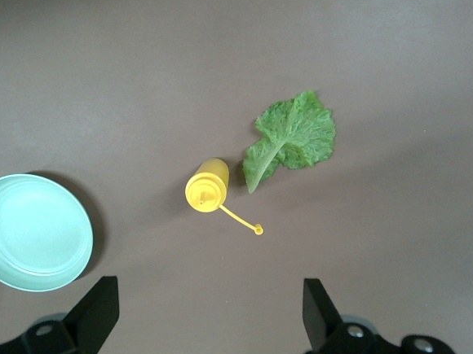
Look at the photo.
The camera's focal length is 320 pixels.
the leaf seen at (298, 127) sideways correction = Right by 11.0 centimeters
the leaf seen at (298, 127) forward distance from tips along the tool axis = 31.8 centimeters
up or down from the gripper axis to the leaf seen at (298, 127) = Up
